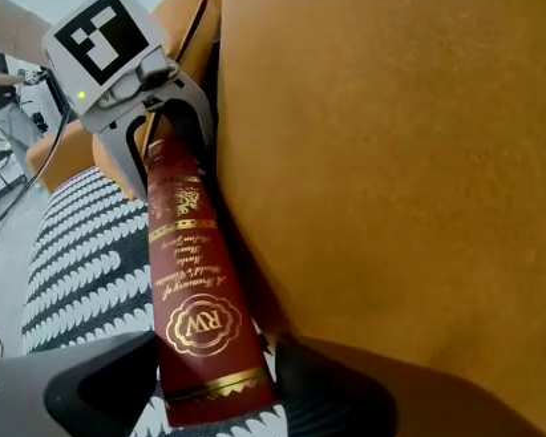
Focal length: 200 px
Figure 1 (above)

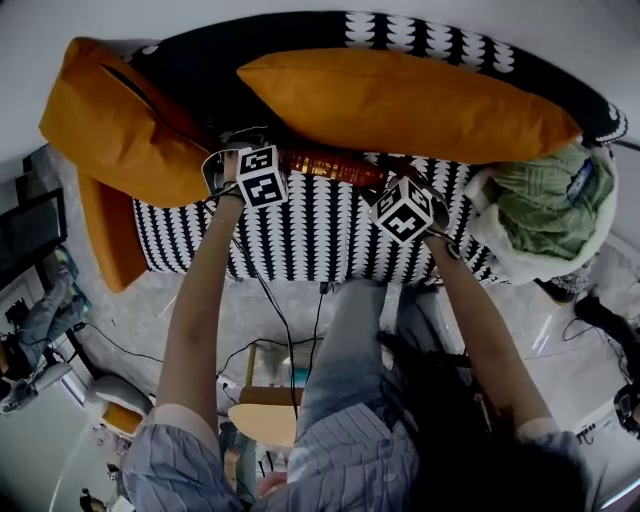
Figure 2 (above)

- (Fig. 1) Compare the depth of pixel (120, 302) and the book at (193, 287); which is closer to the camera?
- The book at (193, 287).
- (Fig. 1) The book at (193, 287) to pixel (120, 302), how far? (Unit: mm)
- Approximately 257 mm.
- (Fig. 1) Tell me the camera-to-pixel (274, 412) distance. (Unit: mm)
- Approximately 169 mm.
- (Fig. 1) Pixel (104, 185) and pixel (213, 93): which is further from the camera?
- Pixel (104, 185).
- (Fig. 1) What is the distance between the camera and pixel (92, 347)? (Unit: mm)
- Approximately 43 mm.
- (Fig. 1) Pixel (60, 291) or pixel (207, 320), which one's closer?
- Pixel (207, 320).
